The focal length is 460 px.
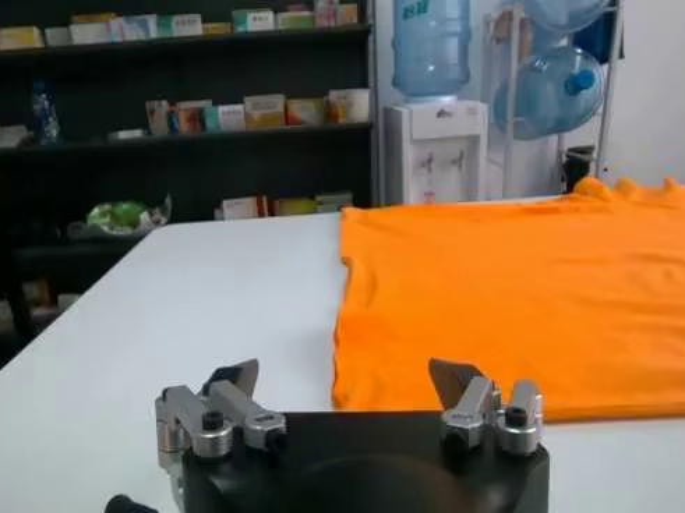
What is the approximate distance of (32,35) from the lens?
1.497 meters

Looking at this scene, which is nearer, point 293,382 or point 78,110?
point 293,382

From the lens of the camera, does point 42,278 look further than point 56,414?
Yes

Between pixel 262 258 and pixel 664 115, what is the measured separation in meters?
2.094

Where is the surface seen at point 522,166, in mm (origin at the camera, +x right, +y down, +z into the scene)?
(742, -371, 1936)

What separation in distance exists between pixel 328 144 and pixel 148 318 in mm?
1526

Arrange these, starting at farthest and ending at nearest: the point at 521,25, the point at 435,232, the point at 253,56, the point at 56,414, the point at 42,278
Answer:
1. the point at 42,278
2. the point at 253,56
3. the point at 521,25
4. the point at 435,232
5. the point at 56,414

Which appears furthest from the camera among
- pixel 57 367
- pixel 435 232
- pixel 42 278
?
pixel 42 278

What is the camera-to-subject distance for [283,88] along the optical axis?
1.752 metres

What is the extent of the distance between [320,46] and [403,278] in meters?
1.512

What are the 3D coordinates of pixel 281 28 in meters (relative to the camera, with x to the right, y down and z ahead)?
(-0.212, -0.782, 1.580)

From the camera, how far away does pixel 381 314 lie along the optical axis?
1.195 feet

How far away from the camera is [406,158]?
153.3cm

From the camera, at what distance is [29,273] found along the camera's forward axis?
1.906 m

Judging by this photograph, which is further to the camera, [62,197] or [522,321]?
[62,197]

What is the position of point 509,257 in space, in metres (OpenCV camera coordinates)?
(0.166, 0.001, 0.463)

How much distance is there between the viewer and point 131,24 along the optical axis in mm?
1481

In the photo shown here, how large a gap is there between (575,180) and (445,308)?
1.733m

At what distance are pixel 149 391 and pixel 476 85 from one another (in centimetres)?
175.7

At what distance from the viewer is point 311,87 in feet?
5.768

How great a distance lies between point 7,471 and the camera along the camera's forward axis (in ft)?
0.748

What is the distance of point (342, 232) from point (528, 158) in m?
1.612

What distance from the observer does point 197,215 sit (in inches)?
73.95
